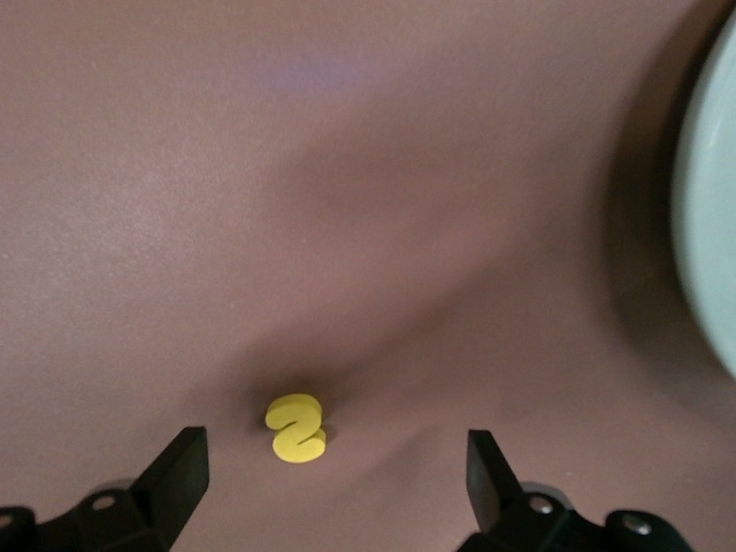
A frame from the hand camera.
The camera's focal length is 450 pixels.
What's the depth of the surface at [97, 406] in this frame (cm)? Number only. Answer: 16.6
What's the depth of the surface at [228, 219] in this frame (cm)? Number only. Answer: 15.3
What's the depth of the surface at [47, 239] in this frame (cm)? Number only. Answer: 15.1
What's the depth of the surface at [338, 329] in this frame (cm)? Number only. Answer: 16.4
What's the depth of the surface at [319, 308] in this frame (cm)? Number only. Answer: 16.2
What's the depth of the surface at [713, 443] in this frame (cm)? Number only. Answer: 18.3
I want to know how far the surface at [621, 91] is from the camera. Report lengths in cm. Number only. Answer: 15.0
